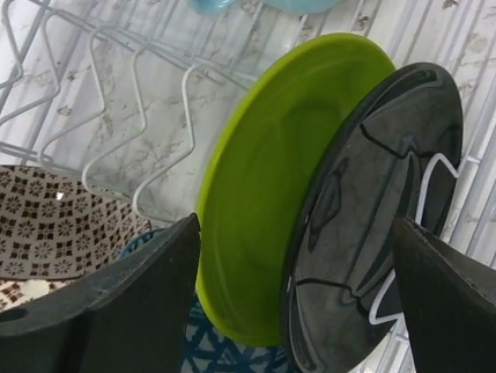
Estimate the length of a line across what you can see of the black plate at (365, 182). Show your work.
Real size: about 13.6 cm
Edge pixels: (302, 371), (430, 64)
Apparent size = sqrt((430 - 302)^2 + (371 - 64)^2) = 333 px
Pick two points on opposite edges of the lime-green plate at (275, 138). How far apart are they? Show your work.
Real size: about 12.7 cm
Edge pixels: (214, 325), (335, 34)
Apparent size = sqrt((335 - 214)^2 + (325 - 34)^2) = 315 px
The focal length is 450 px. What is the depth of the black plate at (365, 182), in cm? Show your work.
Distance = focal length * real size / apparent size = 450 * 13.6 / 333 = 18.4 cm
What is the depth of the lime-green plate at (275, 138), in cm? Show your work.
Distance = focal length * real size / apparent size = 450 * 12.7 / 315 = 18.1 cm
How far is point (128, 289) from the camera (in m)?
0.089
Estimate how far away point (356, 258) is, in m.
0.192
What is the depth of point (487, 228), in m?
0.276
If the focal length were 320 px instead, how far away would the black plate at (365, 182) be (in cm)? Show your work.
Distance = focal length * real size / apparent size = 320 * 13.6 / 333 = 13.1 cm
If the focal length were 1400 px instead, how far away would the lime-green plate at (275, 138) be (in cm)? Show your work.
Distance = focal length * real size / apparent size = 1400 * 12.7 / 315 = 56.4 cm
